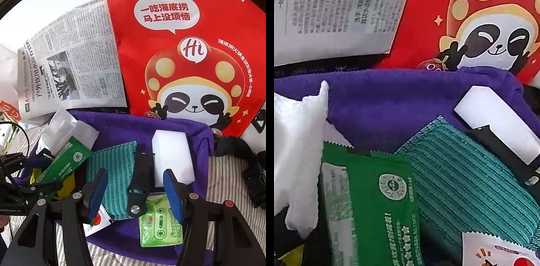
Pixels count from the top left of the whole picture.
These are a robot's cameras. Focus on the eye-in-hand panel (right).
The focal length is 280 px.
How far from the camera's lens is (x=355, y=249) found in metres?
0.111

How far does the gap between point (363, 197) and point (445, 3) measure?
0.166 metres

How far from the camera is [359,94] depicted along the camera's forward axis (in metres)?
0.204

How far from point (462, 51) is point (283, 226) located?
0.214m

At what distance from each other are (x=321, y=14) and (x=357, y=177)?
0.352 ft

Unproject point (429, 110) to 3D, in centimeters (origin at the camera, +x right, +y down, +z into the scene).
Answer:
(1.9, -2.0, 24.3)

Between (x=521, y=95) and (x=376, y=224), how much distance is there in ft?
0.744

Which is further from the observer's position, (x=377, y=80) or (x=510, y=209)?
(x=377, y=80)

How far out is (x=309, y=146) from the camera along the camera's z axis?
0.111 meters

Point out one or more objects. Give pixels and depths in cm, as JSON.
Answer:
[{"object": "purple towel", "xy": [392, 107], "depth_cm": 22.4}]

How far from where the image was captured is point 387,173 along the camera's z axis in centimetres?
14.5

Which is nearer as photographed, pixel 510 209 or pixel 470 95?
pixel 510 209

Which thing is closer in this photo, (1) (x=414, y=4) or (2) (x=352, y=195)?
(2) (x=352, y=195)

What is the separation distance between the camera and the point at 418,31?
0.216 m

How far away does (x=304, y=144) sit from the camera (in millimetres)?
109

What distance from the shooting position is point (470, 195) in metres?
0.173

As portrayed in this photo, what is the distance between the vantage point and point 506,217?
169 millimetres

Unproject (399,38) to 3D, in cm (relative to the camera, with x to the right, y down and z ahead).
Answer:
(-0.4, -7.7, 21.6)
